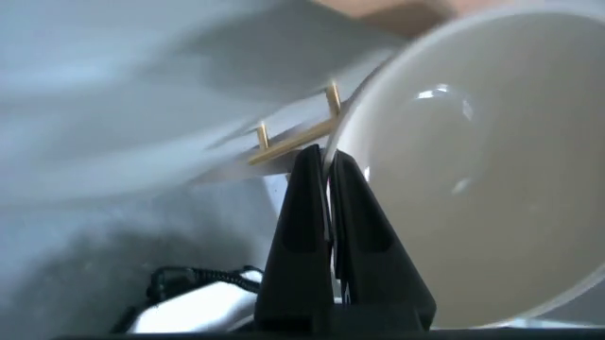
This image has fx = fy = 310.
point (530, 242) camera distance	16.8 centimetres
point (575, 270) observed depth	15.3 centimetres
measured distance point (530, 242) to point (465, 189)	4.3 centimetres
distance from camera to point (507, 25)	12.6 centimetres
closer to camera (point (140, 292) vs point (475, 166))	point (475, 166)
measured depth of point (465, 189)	18.5 centimetres
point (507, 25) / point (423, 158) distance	7.6 centimetres
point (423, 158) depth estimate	18.0 centimetres
